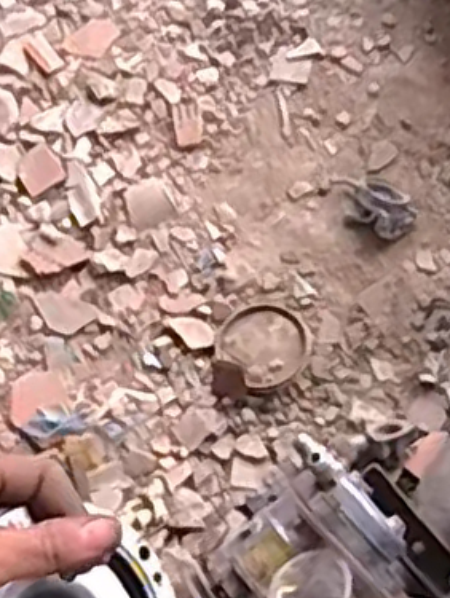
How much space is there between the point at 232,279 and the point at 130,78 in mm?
389

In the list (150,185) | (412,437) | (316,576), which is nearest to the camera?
(316,576)

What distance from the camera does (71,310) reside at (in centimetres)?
152.0

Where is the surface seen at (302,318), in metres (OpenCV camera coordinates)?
(0.119, 0.030, 1.487)

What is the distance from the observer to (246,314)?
1.500 metres

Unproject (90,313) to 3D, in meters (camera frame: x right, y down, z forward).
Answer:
(-0.206, 0.023, 1.516)

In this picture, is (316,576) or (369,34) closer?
(316,576)

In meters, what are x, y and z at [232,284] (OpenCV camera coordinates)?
(0.012, -0.022, 1.520)

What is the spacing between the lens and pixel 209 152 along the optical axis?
1.596 meters

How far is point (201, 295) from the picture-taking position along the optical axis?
4.982 feet

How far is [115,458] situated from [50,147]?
519mm

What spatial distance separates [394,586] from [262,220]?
2.604 feet

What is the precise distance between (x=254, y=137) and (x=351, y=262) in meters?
0.270

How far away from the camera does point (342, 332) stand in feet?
4.843

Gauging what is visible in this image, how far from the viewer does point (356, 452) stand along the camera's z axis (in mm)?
1369

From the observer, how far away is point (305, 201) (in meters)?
1.550

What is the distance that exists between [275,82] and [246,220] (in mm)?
253

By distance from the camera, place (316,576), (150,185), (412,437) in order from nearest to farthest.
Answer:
1. (316,576)
2. (412,437)
3. (150,185)

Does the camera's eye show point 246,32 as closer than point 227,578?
No

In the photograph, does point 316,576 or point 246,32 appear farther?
point 246,32

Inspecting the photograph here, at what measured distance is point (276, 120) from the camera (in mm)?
1608

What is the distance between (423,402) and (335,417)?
0.435 ft

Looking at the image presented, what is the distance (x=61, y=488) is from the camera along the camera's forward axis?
0.439 metres
